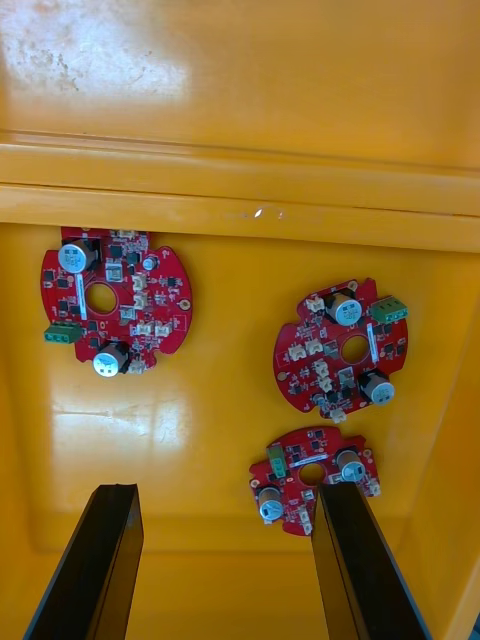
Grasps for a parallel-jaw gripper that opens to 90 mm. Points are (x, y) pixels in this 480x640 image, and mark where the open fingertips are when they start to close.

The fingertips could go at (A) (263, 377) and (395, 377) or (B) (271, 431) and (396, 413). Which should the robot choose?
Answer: A

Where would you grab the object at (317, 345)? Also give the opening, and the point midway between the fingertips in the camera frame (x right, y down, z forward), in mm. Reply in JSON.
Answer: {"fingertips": [[264, 381], [397, 368]], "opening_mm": 88, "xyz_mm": [66, 42, 256]}

